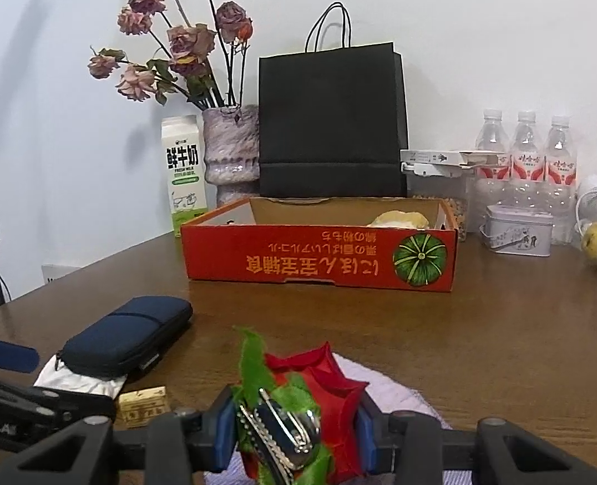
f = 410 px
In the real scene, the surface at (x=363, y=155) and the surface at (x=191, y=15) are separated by 0.554 m, point to point.
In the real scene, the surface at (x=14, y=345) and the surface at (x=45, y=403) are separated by 0.120 m, point to point.
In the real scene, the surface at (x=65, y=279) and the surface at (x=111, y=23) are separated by 0.771 m, point to point.
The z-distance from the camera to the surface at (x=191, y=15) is 0.837 m.
